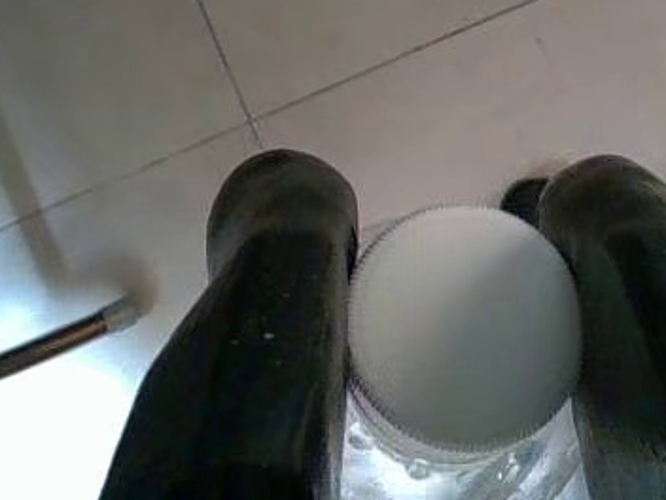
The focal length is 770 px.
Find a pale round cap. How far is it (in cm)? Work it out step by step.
Location: (464, 311)
Opposite edges: (464, 209), (464, 449)
Apparent size = 449 - 209 = 240 px
Actual size ~ 2.5 cm
Distance = focal length * actual size / apparent size = 770 * 2.5 / 240 = 8.0 cm
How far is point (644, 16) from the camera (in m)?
0.615
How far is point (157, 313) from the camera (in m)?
0.721
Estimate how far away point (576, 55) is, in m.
0.627
